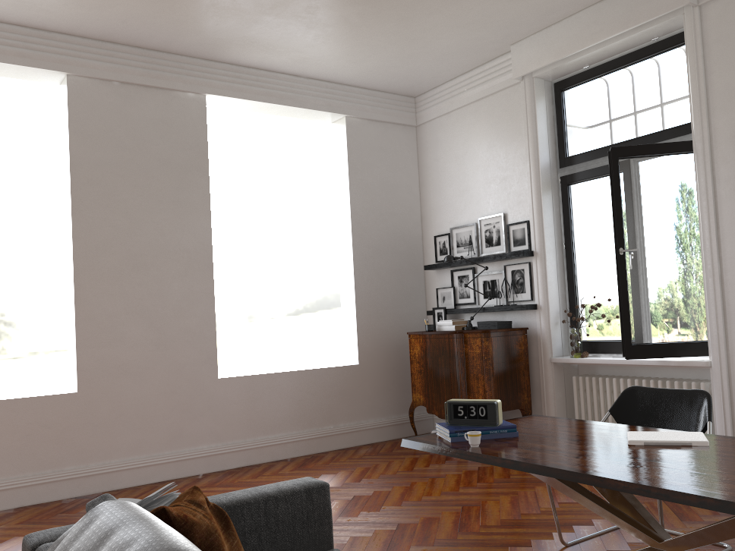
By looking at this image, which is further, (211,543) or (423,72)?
(423,72)

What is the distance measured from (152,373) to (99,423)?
622 millimetres

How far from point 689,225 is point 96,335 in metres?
5.09

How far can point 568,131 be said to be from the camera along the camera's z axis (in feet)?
21.9

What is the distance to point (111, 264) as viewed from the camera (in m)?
5.99

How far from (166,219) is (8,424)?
2.20 meters

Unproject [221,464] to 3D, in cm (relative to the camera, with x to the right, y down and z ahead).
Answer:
(-140, 180, 639)

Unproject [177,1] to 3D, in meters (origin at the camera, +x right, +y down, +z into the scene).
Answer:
(-1.53, -2.20, 5.44)

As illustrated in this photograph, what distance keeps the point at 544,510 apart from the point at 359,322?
3.32 m

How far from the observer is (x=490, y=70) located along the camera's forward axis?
23.2 feet

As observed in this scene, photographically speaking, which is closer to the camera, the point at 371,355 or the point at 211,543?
the point at 211,543

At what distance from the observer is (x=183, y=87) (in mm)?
6472

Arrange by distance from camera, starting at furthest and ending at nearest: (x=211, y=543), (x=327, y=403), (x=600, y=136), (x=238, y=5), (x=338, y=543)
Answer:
(x=327, y=403), (x=600, y=136), (x=238, y=5), (x=338, y=543), (x=211, y=543)

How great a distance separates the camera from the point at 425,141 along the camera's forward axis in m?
8.01

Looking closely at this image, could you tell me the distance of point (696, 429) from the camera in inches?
147

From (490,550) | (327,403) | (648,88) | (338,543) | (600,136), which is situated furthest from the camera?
(327,403)

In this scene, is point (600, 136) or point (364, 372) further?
point (364, 372)

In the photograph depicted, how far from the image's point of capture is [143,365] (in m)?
6.07

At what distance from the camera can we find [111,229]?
6.02m

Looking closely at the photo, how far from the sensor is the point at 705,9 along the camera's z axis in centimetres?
525

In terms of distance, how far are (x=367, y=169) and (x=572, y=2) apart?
2.79 metres

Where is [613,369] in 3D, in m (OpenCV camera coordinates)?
(2.32, 0.89, 6.37)

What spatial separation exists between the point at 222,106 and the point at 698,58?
174 inches
